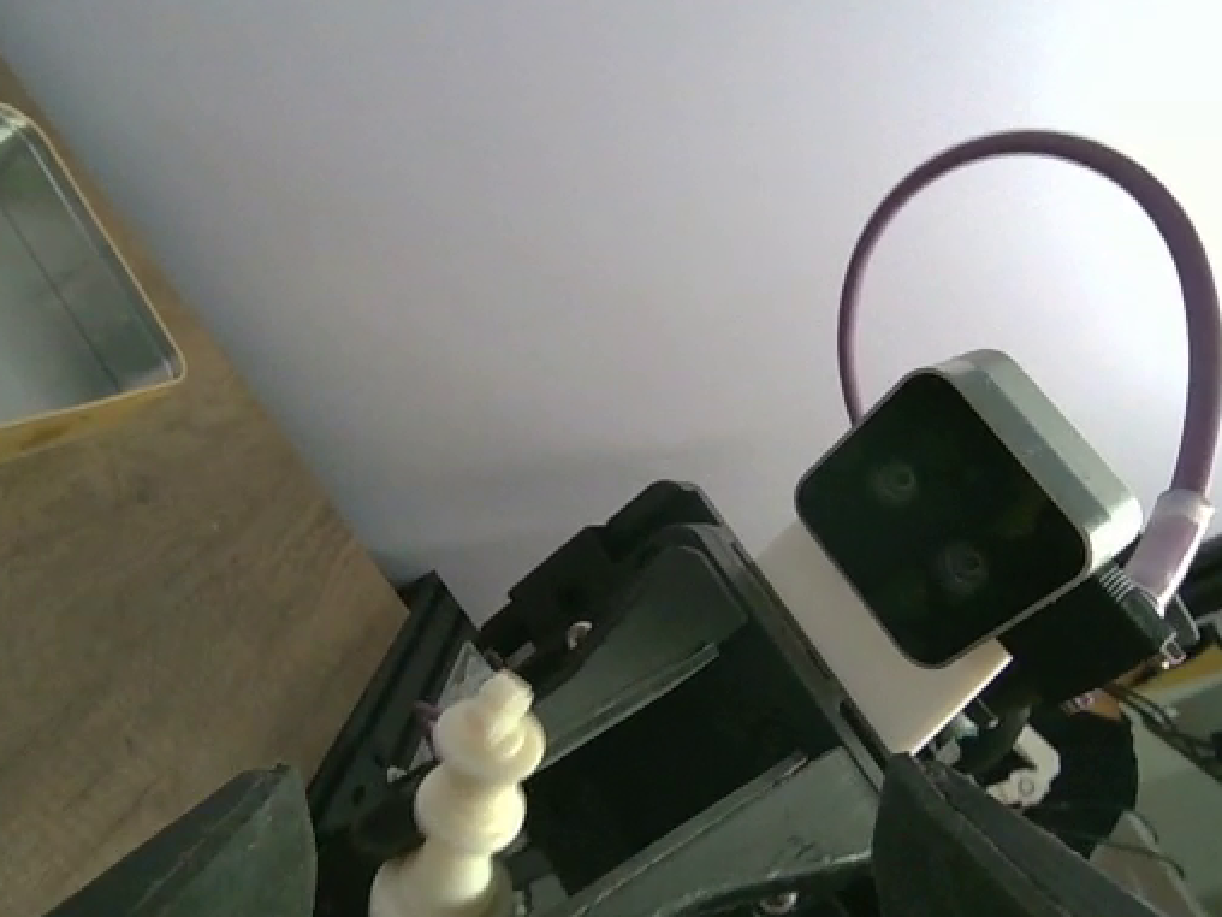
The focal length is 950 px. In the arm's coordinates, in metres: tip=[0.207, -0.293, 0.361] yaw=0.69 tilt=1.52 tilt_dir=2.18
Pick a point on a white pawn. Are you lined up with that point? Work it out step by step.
White pawn: pixel (443, 901)
Where the gripper would land if lowered straight down: left of the image
Gap right in the image ≈ 0.015 m
Gap up in the image ≈ 0.012 m
Image right, in the arm's axes = (cos(yaw), sin(yaw)) = (cos(0.69), sin(0.69)) = (0.771, 0.637)
Image up, in the arm's axes = (-sin(yaw), cos(yaw)) = (-0.637, 0.771)
Move = gap right · image right + gap up · image up = 0.015 · (0.771, 0.637) + 0.012 · (-0.637, 0.771) = (0.004, 0.019) m
New position = tip + move = (0.207, -0.293) + (0.004, 0.019) = (0.211, -0.274) m
Distance to move = √(0.004² + 0.019²) = 0.019 m
Lined up (within 0.02 m)? 0.019 < 0.02, so yes
